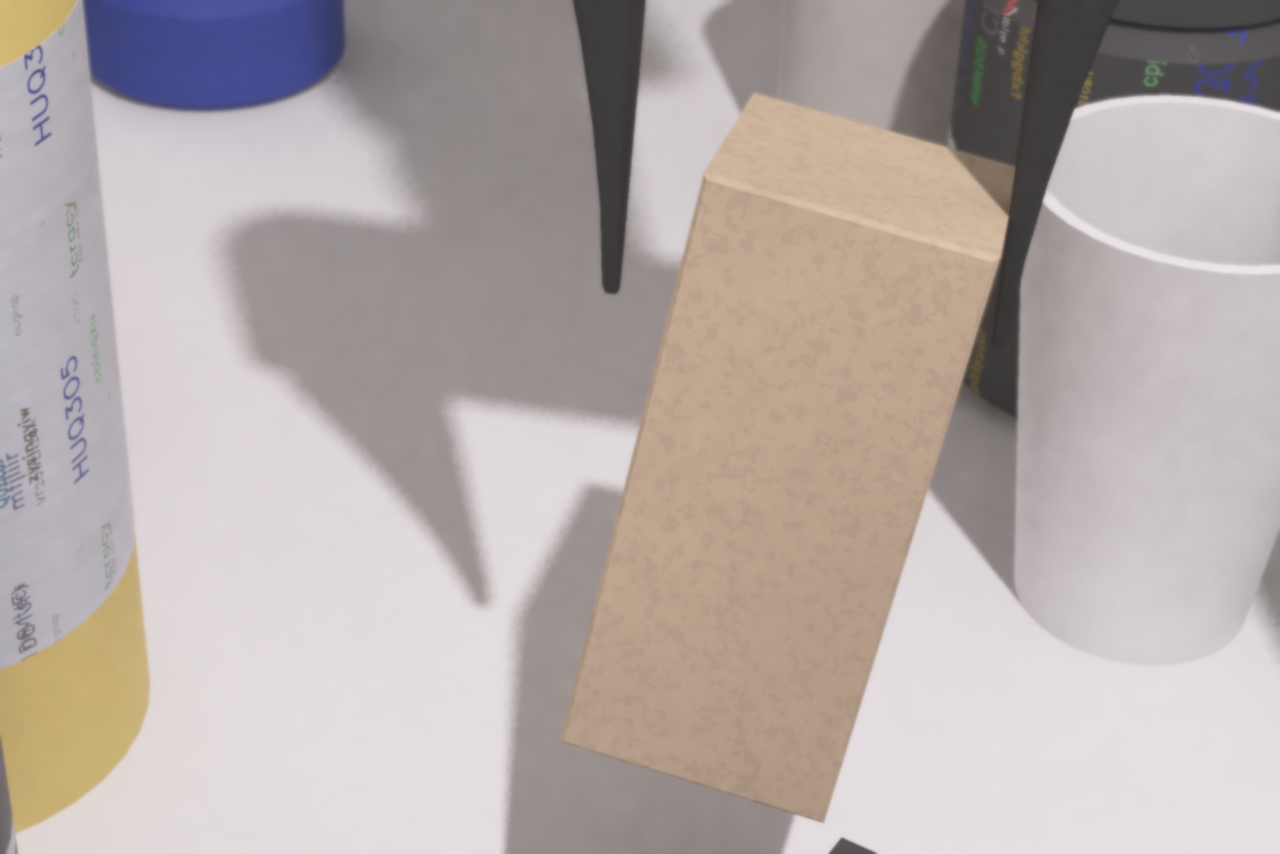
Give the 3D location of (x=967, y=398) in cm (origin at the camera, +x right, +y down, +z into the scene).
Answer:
(8.1, -0.7, 59.8)

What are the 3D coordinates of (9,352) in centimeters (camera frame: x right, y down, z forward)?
(-10.6, -1.3, 40.9)

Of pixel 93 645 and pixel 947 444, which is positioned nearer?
pixel 93 645

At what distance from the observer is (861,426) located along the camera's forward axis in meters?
0.380

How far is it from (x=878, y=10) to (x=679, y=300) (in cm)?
27.0

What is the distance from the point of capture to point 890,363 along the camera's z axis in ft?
1.230

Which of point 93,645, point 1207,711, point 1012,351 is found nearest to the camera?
point 93,645

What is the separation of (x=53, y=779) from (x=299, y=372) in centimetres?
15.9

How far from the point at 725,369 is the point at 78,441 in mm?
126

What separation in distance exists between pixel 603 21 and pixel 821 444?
75mm

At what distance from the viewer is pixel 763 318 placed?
0.376 meters

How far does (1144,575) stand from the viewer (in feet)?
1.638

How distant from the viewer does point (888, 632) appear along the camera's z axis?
0.522 meters

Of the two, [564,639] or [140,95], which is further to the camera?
[140,95]

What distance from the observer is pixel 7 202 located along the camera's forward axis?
0.396 metres

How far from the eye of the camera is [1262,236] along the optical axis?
1.680ft

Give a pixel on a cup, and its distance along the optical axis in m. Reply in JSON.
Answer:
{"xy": [1151, 379], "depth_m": 0.468}

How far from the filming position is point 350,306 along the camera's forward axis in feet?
2.043
